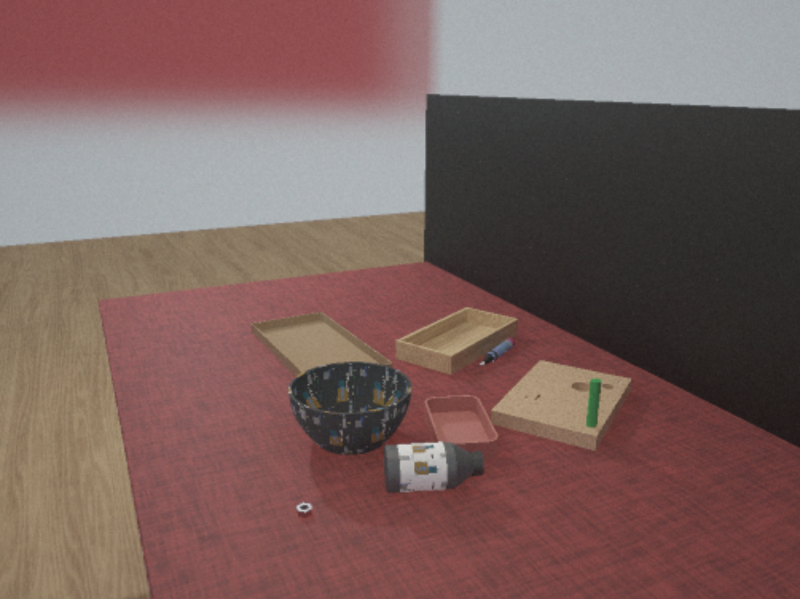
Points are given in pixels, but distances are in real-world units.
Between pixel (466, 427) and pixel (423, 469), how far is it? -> 19.0cm.
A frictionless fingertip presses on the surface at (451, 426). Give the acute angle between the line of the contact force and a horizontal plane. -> 90 deg.
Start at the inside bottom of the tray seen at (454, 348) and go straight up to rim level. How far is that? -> 2.8cm.
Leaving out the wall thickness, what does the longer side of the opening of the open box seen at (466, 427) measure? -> 13.5cm.
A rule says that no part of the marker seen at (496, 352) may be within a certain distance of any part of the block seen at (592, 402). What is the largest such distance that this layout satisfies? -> 8.2cm.
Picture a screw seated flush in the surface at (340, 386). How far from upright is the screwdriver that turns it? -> 70 deg.
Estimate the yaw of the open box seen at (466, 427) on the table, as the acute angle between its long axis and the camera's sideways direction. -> 83 deg.
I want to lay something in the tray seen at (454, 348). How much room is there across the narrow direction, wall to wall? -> 10.7cm.
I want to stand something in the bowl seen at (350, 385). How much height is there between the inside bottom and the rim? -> 7.7cm.
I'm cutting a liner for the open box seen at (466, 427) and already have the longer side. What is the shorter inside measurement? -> 7.6cm.
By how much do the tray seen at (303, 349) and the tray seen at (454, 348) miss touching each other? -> 3.7cm.
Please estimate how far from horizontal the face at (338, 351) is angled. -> 0 deg.
